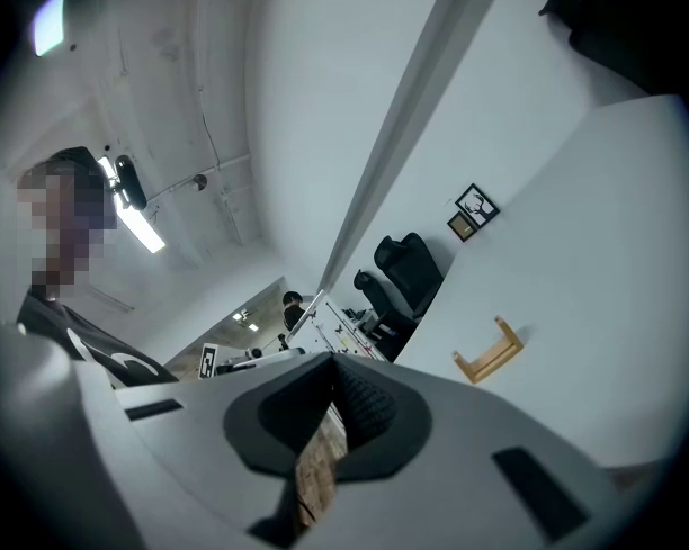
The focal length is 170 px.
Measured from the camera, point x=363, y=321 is 1.83 metres away.
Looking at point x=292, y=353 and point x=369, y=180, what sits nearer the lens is point x=292, y=353.
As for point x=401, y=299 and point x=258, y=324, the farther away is point x=258, y=324.
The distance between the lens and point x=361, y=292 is 1.97 metres.
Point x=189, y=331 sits 1.89 metres from the camera.
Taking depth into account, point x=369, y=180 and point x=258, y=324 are 4.78 metres apart.
